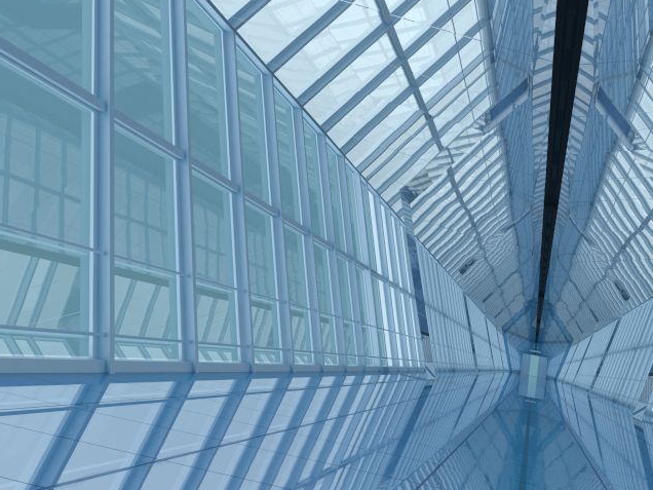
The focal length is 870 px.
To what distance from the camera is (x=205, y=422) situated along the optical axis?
5635 millimetres

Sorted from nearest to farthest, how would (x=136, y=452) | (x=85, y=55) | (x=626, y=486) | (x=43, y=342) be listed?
(x=136, y=452) → (x=626, y=486) → (x=43, y=342) → (x=85, y=55)

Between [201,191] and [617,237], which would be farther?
[201,191]

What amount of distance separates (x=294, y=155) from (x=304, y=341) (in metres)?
7.57

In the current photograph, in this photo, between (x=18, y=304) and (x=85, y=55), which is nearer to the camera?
(x=18, y=304)

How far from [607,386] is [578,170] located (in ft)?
90.3

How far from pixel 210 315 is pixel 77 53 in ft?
56.2

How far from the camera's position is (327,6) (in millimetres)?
9568

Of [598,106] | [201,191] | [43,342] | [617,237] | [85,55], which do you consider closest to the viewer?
[598,106]

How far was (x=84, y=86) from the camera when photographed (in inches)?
1516

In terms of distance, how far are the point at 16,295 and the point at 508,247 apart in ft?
68.3

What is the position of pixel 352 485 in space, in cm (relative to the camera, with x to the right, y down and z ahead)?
(13, 105, 432)

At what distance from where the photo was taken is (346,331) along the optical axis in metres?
32.1

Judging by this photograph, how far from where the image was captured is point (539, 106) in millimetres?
10289

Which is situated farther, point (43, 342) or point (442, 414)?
point (43, 342)

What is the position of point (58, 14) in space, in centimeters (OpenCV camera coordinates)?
(-1303, -1096, 4125)

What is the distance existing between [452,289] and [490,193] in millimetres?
23325

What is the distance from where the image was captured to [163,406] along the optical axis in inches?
240

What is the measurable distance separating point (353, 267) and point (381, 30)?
410 inches

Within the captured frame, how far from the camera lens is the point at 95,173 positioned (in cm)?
799

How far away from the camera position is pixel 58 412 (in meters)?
4.92

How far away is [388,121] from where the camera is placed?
1452 centimetres

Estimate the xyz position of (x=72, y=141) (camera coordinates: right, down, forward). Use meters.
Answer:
(-10.80, -4.41, 37.48)
